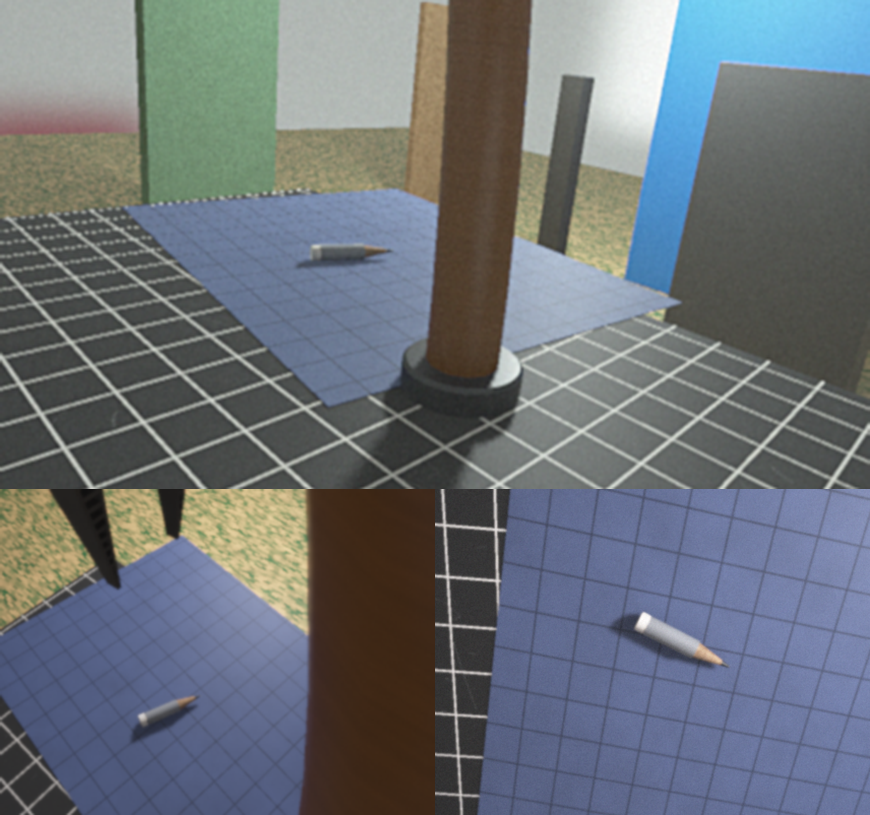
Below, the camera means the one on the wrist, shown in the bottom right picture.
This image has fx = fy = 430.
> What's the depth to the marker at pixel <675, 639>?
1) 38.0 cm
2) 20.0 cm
1)
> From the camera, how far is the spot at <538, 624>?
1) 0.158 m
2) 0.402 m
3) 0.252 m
2)
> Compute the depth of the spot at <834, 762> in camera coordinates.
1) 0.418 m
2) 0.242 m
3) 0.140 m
1)
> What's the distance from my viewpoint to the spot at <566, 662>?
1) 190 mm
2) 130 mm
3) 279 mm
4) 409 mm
4)
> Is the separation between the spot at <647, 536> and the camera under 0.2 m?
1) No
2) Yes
1)
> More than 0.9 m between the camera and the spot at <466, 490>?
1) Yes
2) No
2)
